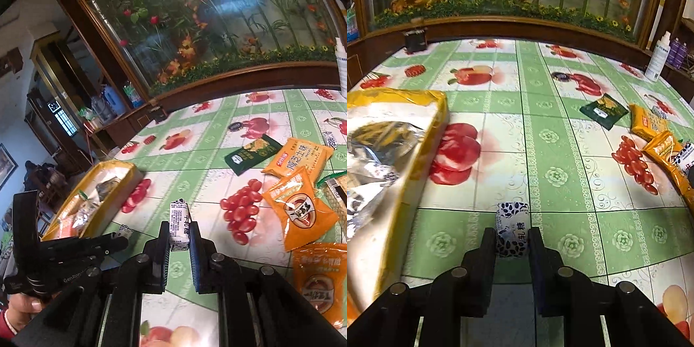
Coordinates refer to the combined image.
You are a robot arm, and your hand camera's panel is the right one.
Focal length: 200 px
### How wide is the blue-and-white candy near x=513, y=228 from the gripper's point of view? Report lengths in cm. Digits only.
1.9

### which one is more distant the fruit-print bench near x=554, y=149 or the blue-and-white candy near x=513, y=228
fruit-print bench

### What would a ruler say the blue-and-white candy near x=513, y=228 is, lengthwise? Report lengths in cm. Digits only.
3.4

